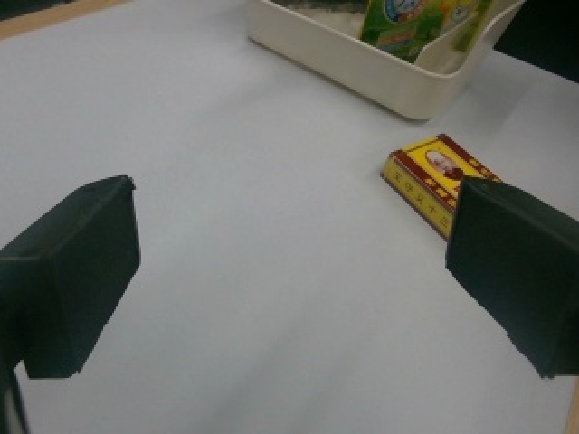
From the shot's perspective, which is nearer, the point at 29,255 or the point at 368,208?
the point at 29,255

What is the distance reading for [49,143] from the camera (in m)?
0.272

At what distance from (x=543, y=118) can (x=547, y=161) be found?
73 millimetres

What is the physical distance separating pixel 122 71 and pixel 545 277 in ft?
1.187

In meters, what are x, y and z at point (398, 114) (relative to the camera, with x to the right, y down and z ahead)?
(0.099, -0.093, 0.363)

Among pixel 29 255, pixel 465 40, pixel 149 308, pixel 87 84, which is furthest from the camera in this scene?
pixel 465 40

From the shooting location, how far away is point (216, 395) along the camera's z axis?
18.4 centimetres

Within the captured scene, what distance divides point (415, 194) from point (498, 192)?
197mm

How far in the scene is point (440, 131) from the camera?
0.356 m

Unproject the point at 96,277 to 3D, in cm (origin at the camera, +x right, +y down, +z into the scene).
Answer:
(-3.9, 1.2, 7.7)

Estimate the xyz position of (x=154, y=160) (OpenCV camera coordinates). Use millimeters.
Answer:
(-97, -41, 278)

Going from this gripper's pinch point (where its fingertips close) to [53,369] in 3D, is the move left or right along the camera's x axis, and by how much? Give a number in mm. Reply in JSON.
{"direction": "left", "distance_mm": 41}

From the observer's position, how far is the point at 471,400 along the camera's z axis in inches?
8.01

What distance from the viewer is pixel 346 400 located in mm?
193

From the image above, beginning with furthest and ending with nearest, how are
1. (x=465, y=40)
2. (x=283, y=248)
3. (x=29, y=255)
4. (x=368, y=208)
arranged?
(x=465, y=40) → (x=368, y=208) → (x=283, y=248) → (x=29, y=255)

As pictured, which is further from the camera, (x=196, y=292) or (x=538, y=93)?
(x=538, y=93)

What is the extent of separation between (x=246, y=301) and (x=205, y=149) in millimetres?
130

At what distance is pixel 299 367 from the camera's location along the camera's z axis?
199mm

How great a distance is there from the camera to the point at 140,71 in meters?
0.347

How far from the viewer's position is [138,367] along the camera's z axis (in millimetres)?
186

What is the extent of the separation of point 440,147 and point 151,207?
214 millimetres

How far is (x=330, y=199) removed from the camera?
280 millimetres

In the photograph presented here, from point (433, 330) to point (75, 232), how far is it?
0.207 m

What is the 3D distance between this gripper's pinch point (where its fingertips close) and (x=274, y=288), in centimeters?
12.8

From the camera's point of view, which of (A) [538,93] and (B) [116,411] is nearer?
(B) [116,411]

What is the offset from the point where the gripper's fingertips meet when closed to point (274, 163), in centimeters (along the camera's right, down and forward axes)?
(-1.1, -3.6, 18.8)

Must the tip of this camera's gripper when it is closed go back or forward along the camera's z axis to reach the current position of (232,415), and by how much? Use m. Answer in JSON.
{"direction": "forward", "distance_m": 0.072}
